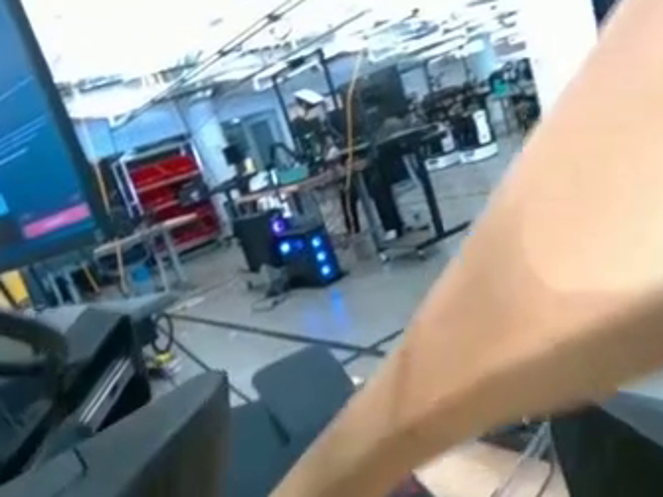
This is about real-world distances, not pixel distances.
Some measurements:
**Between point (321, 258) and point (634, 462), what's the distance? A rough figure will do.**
494 centimeters

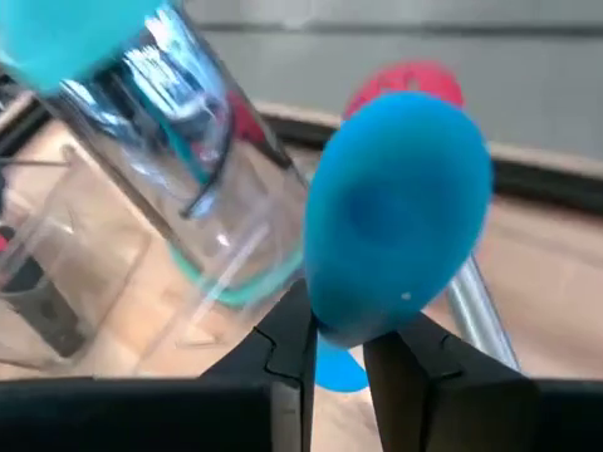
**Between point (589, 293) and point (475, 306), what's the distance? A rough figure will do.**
10 centimeters

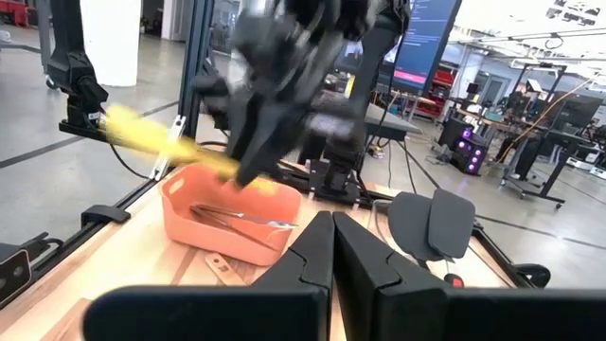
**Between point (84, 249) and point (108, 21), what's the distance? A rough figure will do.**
401 centimeters

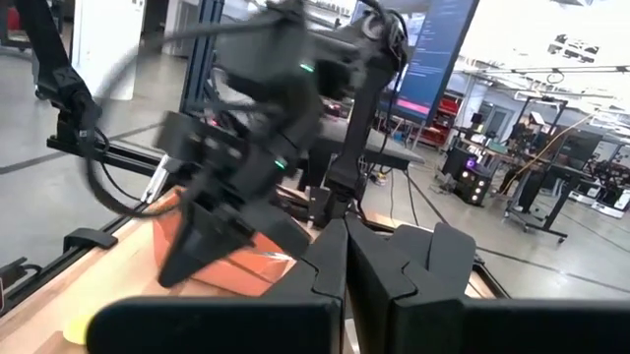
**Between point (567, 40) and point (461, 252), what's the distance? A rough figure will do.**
541 centimeters

